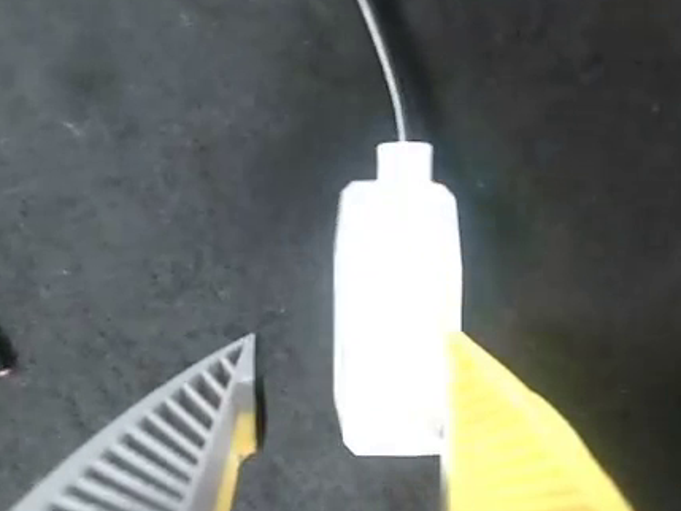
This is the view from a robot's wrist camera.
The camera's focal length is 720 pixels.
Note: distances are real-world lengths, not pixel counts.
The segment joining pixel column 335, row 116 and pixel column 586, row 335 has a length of seven centimetres.
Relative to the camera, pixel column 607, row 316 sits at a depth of fifteen centimetres.
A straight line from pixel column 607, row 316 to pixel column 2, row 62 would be thirteen centimetres long.
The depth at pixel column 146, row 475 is nine centimetres.
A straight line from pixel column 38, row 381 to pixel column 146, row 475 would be eight centimetres long.
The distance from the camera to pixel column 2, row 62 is fourteen centimetres.
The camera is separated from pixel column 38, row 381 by sixteen centimetres.
